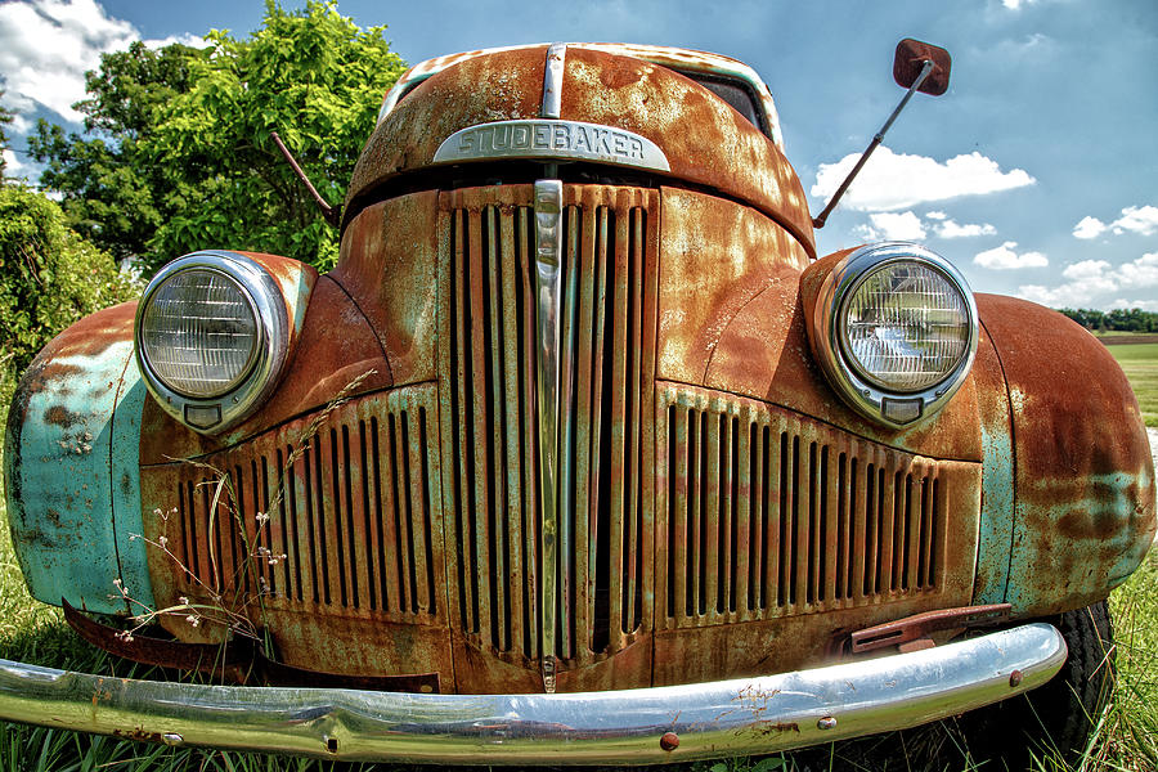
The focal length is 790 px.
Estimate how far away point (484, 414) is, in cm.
95.6
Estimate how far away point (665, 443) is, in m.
0.96
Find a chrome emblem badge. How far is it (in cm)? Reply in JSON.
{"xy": [552, 144], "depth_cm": 95.7}
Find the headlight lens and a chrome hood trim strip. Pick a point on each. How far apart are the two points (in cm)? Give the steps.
Headlight lens: at (892, 330), depth ≈ 99.3 cm
Chrome hood trim strip: at (547, 404), depth ≈ 93.2 cm
Offset in the image plane ≈ 43.8 cm
Depth offset = 99.3 - 93.2 = 6.1 cm
Total distance = sqrt(offset in the image plane^2 + depth offset^2) = sqrt(43.8^2 + 6.1^2) = 44.2 cm
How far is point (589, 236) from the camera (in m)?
0.94
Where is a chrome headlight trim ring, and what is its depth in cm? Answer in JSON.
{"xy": [848, 364], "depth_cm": 98.4}
